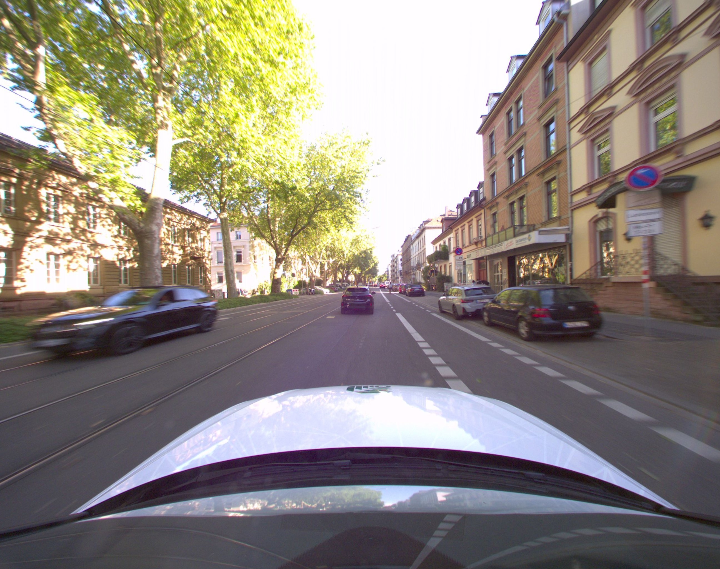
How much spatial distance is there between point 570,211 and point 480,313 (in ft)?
26.8

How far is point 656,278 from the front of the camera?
8567mm

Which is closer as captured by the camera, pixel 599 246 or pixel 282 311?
pixel 599 246

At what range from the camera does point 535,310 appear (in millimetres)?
6604

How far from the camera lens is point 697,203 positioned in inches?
323

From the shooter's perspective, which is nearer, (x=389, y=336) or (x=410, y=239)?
(x=389, y=336)

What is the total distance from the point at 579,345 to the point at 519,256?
1408 cm

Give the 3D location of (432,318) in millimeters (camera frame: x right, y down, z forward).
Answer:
(2915, 1536, 11701)

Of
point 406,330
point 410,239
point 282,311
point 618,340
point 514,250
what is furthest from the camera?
point 410,239

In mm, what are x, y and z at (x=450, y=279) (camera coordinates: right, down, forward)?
(11330, -387, 35668)

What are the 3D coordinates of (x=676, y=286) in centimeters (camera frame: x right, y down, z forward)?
(897, 9, 777)

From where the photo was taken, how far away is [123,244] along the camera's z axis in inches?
948

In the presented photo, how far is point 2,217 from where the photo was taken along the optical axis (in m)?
16.4

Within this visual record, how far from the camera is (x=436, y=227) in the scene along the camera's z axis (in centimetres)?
5200

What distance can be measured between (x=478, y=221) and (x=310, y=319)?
21.1 meters

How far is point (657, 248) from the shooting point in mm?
9646

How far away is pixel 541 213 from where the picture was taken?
15999 millimetres

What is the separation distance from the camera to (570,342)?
6356 mm

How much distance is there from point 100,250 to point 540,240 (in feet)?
104

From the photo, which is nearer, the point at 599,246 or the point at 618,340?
the point at 618,340

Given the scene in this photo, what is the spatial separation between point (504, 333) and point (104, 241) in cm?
2986

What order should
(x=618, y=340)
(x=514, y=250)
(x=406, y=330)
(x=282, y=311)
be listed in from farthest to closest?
(x=514, y=250) → (x=282, y=311) → (x=406, y=330) → (x=618, y=340)

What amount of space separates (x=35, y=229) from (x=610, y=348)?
30.2m
